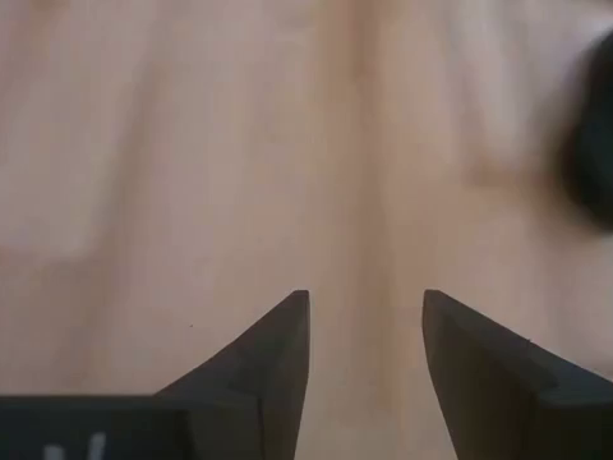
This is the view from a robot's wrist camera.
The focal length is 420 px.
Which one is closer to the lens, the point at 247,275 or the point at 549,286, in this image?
the point at 247,275
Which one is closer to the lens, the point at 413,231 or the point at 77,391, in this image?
the point at 77,391
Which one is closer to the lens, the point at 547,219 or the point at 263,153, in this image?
the point at 263,153
